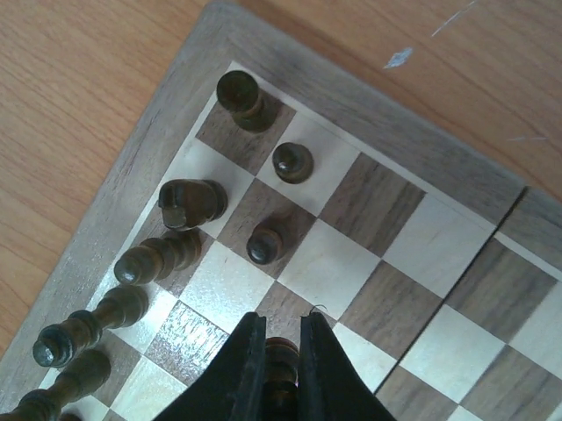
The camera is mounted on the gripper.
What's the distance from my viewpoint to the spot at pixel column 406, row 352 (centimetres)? 13.6 centimetres.
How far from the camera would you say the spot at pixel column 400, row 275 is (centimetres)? 13.4 centimetres.
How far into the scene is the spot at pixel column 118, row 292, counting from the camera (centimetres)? 13.9 centimetres.
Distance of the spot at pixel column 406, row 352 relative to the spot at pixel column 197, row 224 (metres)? 0.096 metres.
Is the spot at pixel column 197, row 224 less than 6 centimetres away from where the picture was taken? No.
